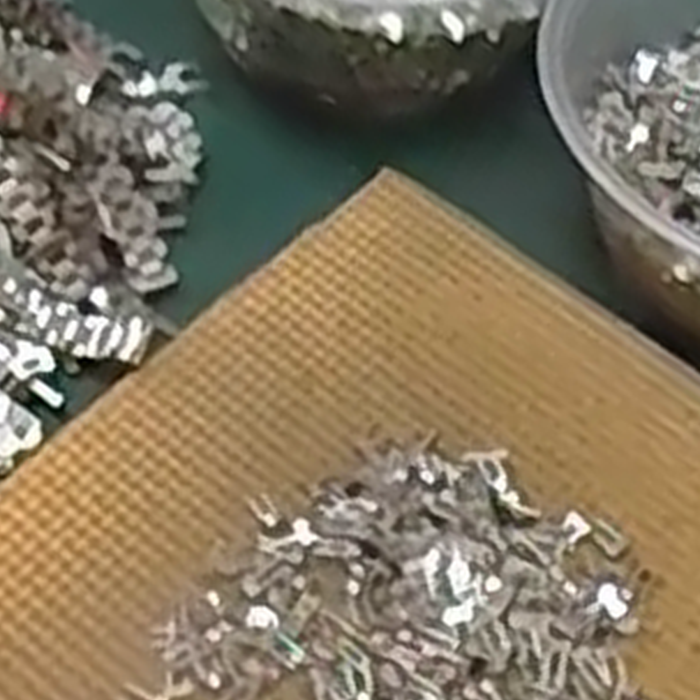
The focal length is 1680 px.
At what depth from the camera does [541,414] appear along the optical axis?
395 millimetres

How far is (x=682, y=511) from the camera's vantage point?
38.2cm

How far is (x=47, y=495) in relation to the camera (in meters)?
0.38

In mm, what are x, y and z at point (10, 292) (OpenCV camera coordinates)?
(-80, -13, 401)

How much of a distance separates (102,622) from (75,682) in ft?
0.05

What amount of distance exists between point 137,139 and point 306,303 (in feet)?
0.22

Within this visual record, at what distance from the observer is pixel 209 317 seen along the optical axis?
0.41m

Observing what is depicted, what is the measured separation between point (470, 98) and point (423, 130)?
0.02 metres

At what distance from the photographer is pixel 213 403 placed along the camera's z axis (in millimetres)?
394

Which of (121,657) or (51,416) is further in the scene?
(51,416)

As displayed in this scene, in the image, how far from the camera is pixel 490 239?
1.404 ft

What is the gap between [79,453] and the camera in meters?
0.39

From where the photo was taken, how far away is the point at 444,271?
41.9 cm

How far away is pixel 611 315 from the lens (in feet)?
1.36

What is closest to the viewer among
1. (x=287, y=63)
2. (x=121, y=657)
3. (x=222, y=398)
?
(x=121, y=657)

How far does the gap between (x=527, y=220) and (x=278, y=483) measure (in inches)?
5.02

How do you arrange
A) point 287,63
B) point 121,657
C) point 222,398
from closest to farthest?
point 121,657 → point 222,398 → point 287,63

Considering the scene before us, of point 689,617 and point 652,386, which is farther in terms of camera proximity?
point 652,386

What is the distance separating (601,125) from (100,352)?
0.14 metres

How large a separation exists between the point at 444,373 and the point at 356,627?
7.4 centimetres

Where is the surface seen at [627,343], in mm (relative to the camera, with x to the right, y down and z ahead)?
(68, -2, 408)

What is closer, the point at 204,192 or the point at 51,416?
the point at 51,416

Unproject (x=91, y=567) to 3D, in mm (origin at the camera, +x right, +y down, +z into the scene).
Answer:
(-56, 47, 366)
